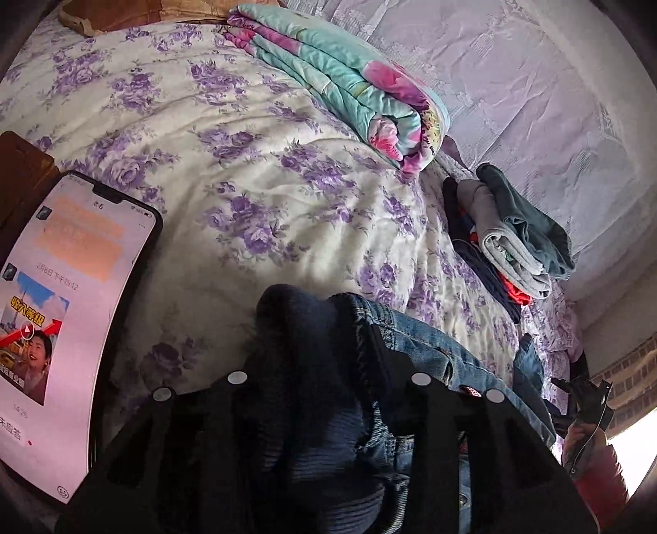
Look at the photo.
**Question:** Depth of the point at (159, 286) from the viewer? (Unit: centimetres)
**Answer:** 9.4

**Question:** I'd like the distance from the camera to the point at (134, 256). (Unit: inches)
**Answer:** 3.5

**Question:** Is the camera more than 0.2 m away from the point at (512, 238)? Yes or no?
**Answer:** yes

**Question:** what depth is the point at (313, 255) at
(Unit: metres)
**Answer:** 0.147

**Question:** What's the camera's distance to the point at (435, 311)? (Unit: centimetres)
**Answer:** 23.0

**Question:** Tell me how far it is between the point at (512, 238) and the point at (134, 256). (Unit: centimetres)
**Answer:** 42.4

